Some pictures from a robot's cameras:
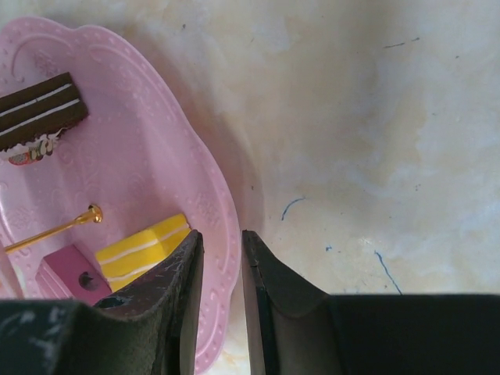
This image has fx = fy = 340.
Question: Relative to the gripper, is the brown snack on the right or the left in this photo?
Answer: left

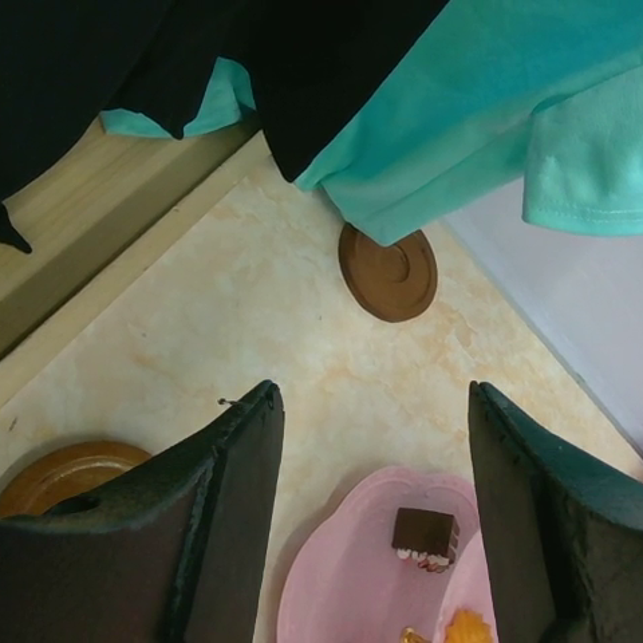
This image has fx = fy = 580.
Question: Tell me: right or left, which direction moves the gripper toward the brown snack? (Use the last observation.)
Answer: right

